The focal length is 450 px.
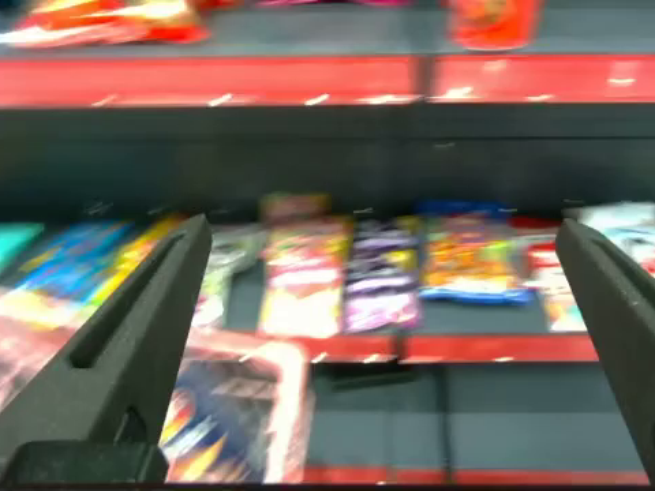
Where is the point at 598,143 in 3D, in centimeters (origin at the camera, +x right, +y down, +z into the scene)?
(48.7, -18.2, 76.7)

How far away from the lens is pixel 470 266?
0.71m

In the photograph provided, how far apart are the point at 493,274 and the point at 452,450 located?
1.505 feet

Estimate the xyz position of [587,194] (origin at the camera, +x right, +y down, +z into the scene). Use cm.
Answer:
(51.0, -10.0, 83.8)

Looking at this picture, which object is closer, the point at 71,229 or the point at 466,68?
the point at 466,68

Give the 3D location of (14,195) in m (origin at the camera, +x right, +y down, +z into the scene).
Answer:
(-0.606, -0.096, 0.894)

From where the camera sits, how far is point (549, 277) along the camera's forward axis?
0.69 meters

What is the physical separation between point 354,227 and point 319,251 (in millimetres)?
117

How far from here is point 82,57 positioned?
42.1 cm

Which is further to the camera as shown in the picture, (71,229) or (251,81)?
(71,229)

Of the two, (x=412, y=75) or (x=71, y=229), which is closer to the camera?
(x=412, y=75)

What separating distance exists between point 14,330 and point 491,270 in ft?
2.09

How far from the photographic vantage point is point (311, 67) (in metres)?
0.40

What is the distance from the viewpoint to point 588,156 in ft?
2.57

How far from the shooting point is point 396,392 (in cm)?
102.4

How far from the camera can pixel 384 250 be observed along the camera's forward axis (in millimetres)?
776

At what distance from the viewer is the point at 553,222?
2.672ft

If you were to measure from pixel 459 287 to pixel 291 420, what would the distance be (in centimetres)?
39.8

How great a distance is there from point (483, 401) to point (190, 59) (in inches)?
36.66

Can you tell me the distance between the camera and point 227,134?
782 mm

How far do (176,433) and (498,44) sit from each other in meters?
0.42
